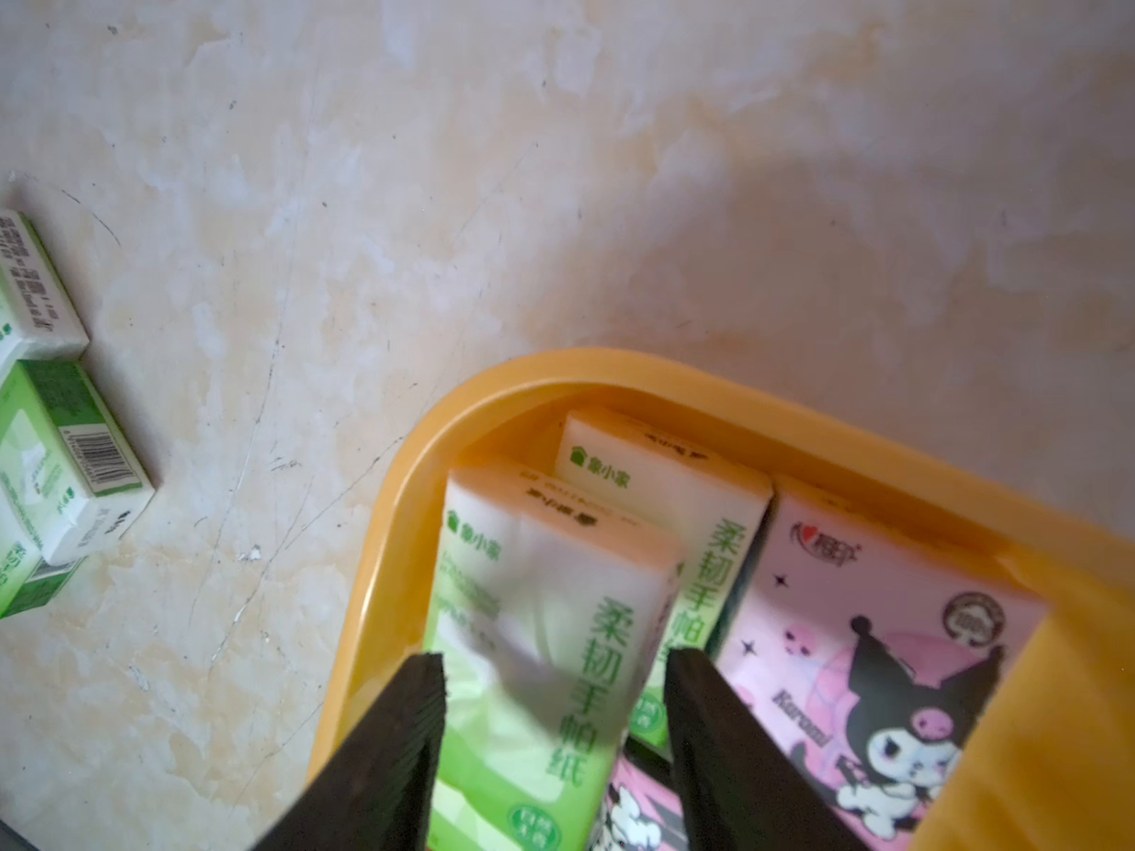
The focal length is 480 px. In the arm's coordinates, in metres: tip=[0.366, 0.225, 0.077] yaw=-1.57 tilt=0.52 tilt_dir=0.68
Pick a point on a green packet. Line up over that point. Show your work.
Green packet: pixel (527, 627)
Where the gripper would land: (549, 686)
Gap right in the image: about -0.004 m
Gap up in the image: about 0.011 m
Image right, in the arm's axes = (cos(yaw), sin(yaw)) = (cos(-1.57), sin(-1.57)) = (0.001, -1.000)
Image up, in the arm's axes = (-sin(yaw), cos(yaw)) = (1.000, 0.001)
Move = gap right * image right + gap up * image up = -0.004 * (0.001, -1.000) + 0.011 * (1.000, 0.001) = (0.011, 0.004) m
Goal = tip + move = (0.366, 0.225) + (0.011, 0.004) = (0.377, 0.229) m
Length of the move = sqrt(0.011^2 + 0.004^2) = 0.012 m
Lined up already (within 0.02 m)? 0.012 < 0.02, so yes
